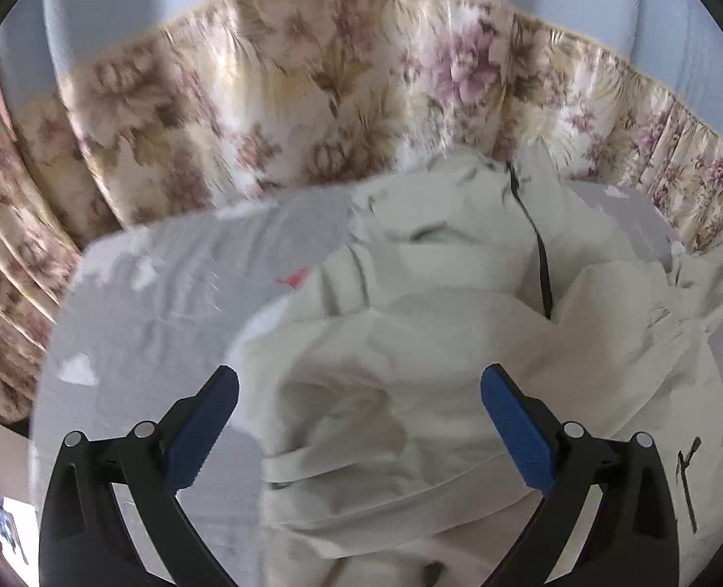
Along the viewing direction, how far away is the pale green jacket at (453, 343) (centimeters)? That's 13.1 centimeters.
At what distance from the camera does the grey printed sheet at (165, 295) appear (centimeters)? 24.8 centimeters.
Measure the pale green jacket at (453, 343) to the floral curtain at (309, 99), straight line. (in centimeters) About 29.5 centimeters.
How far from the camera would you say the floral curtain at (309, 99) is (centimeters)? Its depth is about 27.4 centimeters.
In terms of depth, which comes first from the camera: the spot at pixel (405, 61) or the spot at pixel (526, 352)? Closer: the spot at pixel (526, 352)
